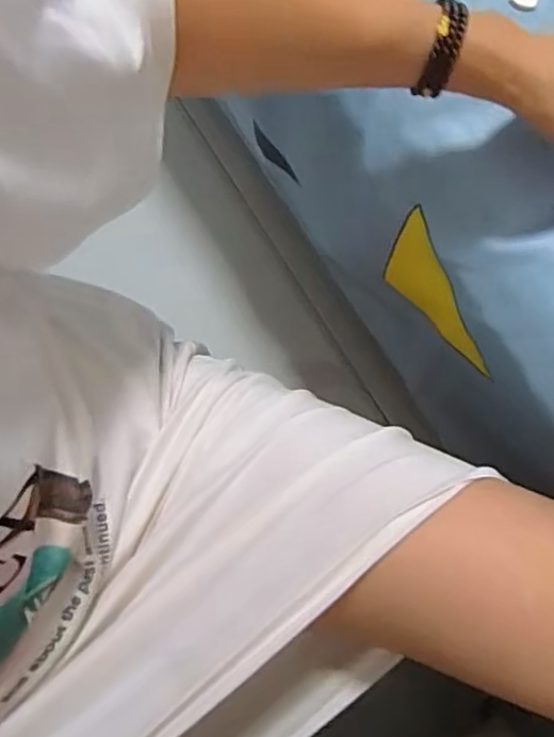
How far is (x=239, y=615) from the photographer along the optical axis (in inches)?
14.10

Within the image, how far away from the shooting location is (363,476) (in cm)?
36.7

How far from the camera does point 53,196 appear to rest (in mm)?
247

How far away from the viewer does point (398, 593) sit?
1.139 feet

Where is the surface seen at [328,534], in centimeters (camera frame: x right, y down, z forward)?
(3.2, 8.7, 35.8)

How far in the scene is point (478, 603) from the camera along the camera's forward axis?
1.095 ft

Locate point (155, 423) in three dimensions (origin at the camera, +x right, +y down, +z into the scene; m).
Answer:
(-0.067, 0.029, 0.402)

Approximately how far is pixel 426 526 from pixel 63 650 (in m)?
0.193

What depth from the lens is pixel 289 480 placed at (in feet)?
1.238

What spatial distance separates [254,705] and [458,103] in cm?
42.8

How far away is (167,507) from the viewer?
389 mm

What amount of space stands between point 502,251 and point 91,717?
13.31 inches

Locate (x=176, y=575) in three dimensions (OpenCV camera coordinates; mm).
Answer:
(-49, 108, 373)

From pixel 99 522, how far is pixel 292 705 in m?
0.203

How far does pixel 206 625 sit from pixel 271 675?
0.141m

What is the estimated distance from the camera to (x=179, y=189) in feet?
3.053

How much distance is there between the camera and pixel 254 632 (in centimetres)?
35.2

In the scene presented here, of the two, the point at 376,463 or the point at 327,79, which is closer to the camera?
the point at 327,79

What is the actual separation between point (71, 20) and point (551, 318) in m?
0.294
